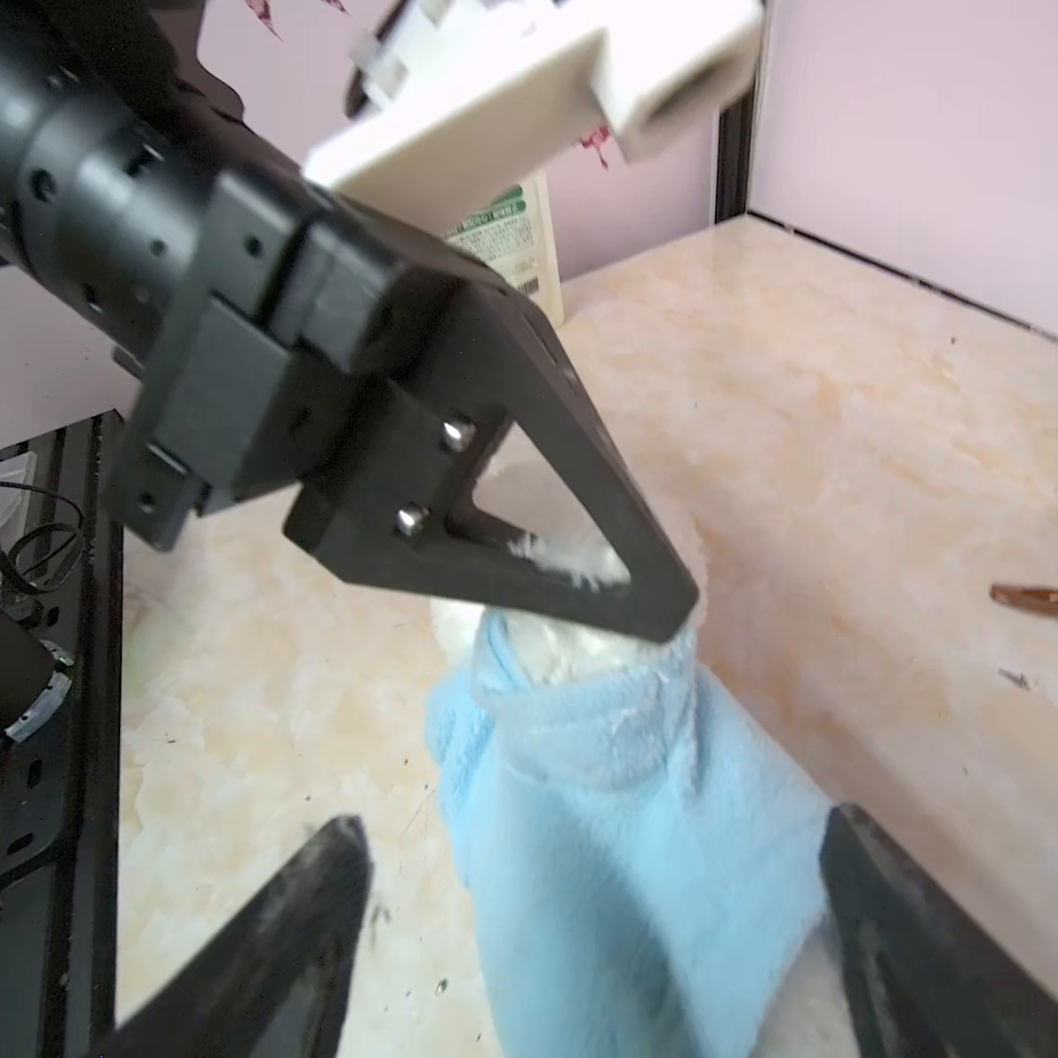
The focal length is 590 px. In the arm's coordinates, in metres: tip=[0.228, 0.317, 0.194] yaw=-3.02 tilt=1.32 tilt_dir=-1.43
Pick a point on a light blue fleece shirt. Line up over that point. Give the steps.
Light blue fleece shirt: at (630, 813)
Going straight down, the gripper lands: below the image
Gap right in the image ≈ 0.008 m
Gap up in the image ≈ 0.021 m
Image right, in the arm's axes = (cos(yaw), sin(yaw)) = (cos(-3.02), sin(-3.02)) = (-0.993, -0.121)
Image up, in the arm's axes = (-sin(yaw), cos(yaw)) = (0.121, -0.993)
Move = gap right × image right + gap up × image up = 0.008 × (-0.993, -0.121) + 0.021 × (0.121, -0.993) = (-0.005, -0.022) m
New position = tip + move = (0.228, 0.317) + (-0.005, -0.022) = (0.223, 0.295) m
Distance to move = √((-0.005)² + (-0.022)²) = 0.023 m
Lined up before the move (within 0.02 m)? 0.023 ≥ 0.02, so no
